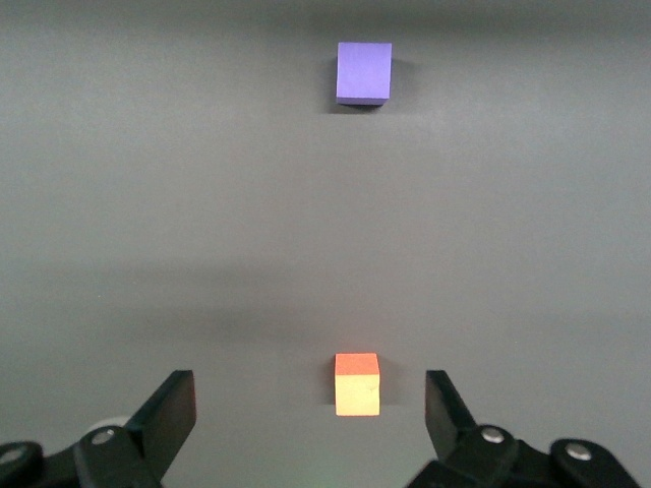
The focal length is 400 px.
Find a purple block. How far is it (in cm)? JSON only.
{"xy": [362, 61], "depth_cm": 45.1}
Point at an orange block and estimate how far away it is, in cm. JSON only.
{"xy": [356, 368], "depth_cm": 55.0}
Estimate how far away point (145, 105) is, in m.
0.522
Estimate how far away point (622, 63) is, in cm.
49.6
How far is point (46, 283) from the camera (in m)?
0.580
